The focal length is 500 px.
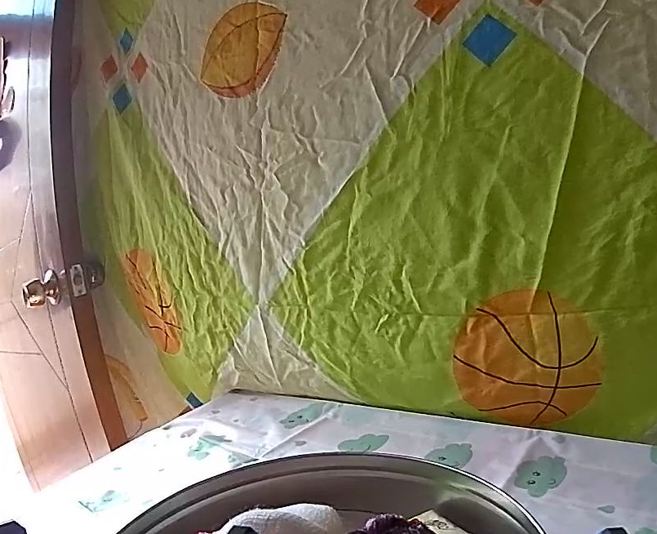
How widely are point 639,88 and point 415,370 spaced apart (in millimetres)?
343

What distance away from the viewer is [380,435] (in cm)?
50.0

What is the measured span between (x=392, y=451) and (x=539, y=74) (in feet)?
1.24

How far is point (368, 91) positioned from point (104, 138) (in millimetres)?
503

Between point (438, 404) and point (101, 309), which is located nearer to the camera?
point (438, 404)

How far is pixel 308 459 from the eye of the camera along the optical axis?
338 mm

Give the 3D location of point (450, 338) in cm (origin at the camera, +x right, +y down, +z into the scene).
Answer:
(11.5, 6.7, 46.3)

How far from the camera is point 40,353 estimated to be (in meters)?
0.94

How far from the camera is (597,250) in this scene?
36.5 cm

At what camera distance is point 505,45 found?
0.38 meters

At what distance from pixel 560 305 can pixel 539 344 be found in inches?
1.68

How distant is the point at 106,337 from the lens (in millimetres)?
874

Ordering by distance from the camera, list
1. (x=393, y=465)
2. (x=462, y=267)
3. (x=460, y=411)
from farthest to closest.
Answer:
(x=460, y=411)
(x=462, y=267)
(x=393, y=465)

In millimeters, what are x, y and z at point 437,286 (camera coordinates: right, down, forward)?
(101, 17, 460)

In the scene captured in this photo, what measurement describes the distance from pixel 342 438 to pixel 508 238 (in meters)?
0.27

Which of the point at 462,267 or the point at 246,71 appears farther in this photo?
the point at 246,71

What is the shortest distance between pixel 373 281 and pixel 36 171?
0.71m

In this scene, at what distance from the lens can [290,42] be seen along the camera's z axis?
0.52 metres

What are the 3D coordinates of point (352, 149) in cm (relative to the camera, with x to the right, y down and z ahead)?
(2.0, -11.7, 49.0)

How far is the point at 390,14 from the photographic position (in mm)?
442

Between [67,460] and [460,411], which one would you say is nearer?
[460,411]

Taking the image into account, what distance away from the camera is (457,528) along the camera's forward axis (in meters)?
0.27

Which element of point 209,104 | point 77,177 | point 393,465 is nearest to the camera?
point 393,465
